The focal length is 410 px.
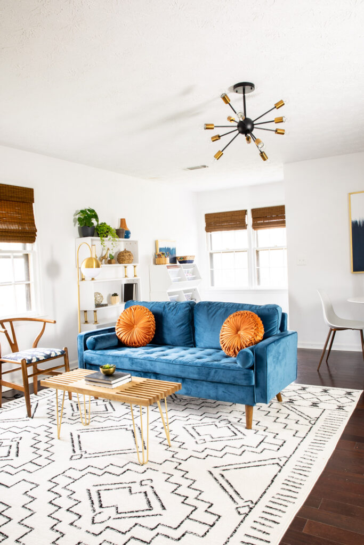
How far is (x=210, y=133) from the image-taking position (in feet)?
14.4

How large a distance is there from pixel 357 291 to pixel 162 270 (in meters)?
2.89

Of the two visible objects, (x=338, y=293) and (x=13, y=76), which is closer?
(x=13, y=76)

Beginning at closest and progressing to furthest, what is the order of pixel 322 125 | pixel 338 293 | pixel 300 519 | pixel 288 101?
pixel 300 519 < pixel 288 101 < pixel 322 125 < pixel 338 293

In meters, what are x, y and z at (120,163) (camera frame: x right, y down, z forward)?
(-0.82, -1.46, 5.51)

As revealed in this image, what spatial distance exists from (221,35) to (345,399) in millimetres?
3044

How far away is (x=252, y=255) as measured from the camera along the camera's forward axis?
25.7ft

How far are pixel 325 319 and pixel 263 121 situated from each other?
7.75 feet

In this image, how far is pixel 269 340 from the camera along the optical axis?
327 centimetres

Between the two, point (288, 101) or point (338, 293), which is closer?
point (288, 101)

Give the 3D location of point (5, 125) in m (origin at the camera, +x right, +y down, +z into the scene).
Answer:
(-1.67, -1.39, 3.89)

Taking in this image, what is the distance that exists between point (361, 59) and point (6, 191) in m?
3.60

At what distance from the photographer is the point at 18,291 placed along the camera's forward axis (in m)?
4.79

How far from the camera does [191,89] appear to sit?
3.22 m

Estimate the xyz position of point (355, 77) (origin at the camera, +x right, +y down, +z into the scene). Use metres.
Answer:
(1.32, -1.49, 3.14)

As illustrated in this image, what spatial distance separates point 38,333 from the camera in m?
4.83

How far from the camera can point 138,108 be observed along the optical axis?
3.59m

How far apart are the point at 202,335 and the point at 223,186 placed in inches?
170

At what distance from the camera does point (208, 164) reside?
19.1 ft

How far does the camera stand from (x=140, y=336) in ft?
13.5

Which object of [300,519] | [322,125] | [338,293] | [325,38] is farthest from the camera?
[338,293]

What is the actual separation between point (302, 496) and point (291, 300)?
3.94 metres

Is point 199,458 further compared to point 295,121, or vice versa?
point 295,121
